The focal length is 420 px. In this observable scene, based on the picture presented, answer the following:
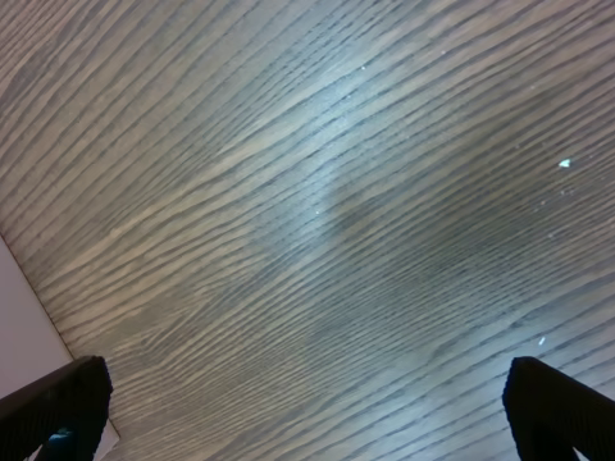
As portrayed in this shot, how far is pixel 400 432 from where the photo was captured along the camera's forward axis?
0.854 feet

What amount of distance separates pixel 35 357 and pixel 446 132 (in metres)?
0.296

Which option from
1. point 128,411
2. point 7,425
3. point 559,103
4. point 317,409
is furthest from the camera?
point 128,411

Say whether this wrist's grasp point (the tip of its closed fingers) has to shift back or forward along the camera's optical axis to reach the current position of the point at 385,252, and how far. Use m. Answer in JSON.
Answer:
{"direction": "forward", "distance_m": 0.144}

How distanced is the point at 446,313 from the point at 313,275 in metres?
0.080

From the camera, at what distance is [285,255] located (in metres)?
0.252

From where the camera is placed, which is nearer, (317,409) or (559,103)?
(559,103)

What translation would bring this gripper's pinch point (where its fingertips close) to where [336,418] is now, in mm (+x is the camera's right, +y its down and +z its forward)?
(20, 86, 172)

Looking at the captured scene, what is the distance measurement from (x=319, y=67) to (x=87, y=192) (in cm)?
17.1

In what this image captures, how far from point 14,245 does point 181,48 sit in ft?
0.614

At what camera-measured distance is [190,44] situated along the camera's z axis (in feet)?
0.778

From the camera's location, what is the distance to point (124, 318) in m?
0.285

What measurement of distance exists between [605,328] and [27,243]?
36.7 centimetres

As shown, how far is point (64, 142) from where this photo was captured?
0.267 metres

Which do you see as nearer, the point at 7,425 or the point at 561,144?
the point at 7,425

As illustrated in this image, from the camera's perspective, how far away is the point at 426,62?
214mm

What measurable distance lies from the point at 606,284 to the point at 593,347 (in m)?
0.036

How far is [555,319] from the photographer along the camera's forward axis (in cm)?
22.7

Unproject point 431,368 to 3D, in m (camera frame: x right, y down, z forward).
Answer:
(0.073, 0.082, 0.248)

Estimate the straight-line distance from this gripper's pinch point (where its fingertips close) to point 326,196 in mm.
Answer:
155

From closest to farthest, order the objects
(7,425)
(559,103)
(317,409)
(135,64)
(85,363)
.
(7,425) → (85,363) → (559,103) → (135,64) → (317,409)

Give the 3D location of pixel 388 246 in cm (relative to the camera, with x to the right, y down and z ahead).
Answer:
(4.6, 0.9, 23.8)

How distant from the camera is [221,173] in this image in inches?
9.82

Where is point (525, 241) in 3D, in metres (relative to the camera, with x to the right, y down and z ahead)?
(0.116, 0.006, 0.222)

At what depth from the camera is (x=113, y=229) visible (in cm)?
27.3

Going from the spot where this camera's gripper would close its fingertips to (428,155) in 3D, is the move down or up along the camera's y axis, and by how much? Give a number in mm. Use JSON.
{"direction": "up", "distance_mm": 75}

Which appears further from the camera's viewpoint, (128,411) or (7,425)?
(128,411)
